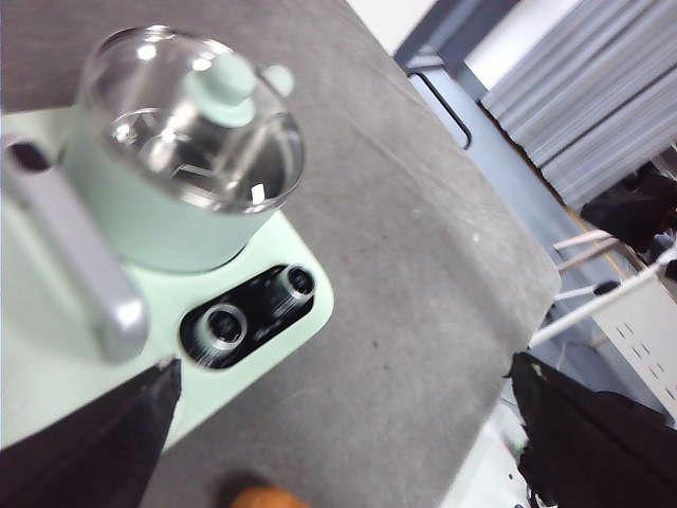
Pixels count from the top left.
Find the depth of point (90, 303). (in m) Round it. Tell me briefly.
The camera is separated from point (90, 303) by 0.26m.
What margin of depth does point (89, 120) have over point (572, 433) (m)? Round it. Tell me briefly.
In this image, point (89, 120) is behind point (572, 433) by roughly 0.20m.
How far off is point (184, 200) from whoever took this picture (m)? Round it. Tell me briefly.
Point (184, 200) has a depth from the camera of 0.29m.
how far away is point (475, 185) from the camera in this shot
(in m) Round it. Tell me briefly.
Point (475, 185) is at a depth of 0.87m.
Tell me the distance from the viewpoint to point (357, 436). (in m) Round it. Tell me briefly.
In this image, the depth of point (357, 436) is roughly 0.45m.
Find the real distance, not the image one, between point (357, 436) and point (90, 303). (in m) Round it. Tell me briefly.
Going straight from point (357, 436) to point (90, 303) covers 0.28m.
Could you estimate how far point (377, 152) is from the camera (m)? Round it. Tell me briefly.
Point (377, 152) appears at a camera distance of 0.73m.
